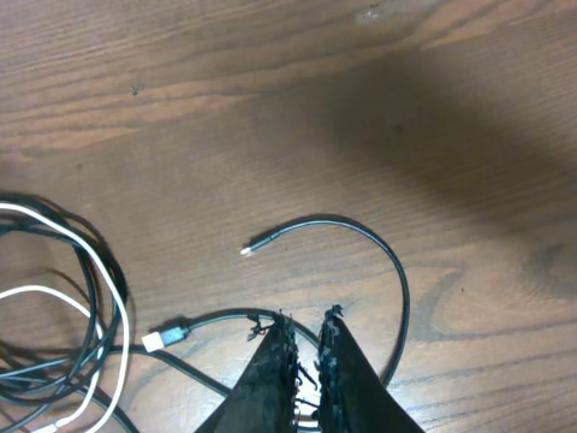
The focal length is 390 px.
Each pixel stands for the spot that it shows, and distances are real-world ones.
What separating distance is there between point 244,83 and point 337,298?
191 mm

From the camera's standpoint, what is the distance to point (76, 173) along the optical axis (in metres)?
0.327

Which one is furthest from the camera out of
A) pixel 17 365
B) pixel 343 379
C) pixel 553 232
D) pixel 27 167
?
pixel 27 167

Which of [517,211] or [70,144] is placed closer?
[517,211]

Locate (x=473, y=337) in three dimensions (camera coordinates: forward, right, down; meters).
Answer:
(0.277, 0.133, 0.087)

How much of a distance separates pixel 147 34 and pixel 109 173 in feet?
0.423

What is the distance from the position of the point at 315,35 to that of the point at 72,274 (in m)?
0.279

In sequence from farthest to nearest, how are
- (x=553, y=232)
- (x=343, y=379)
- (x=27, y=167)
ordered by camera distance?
1. (x=27, y=167)
2. (x=553, y=232)
3. (x=343, y=379)

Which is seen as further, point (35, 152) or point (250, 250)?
point (35, 152)

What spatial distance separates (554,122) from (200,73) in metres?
0.290

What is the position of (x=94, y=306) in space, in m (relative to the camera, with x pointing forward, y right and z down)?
(0.301, -0.148, 0.068)

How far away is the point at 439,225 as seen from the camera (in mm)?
292

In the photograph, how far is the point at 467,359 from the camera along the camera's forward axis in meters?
0.275

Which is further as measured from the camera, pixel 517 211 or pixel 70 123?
pixel 70 123

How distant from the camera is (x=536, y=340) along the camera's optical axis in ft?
0.893

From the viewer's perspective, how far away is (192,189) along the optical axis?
31.5 centimetres

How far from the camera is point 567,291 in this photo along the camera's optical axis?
0.904 ft

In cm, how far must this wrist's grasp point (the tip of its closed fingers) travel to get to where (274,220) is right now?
21.2

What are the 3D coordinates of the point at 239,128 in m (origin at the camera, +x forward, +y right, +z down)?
(0.321, -0.040, -0.072)

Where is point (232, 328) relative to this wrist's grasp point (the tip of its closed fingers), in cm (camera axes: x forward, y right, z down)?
(19.8, -4.4, 5.0)

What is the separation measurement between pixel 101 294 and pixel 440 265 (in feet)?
0.857

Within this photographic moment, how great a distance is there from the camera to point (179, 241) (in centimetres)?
30.9

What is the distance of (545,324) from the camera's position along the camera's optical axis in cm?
27.3

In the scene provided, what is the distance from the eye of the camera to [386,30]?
0.324 m

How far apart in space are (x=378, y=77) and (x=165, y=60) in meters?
0.182

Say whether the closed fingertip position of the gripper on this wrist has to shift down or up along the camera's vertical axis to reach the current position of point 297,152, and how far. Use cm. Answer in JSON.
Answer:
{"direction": "up", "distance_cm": 8.6}

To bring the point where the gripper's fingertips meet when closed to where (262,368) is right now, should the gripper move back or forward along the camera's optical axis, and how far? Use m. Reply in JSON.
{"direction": "back", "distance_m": 0.024}
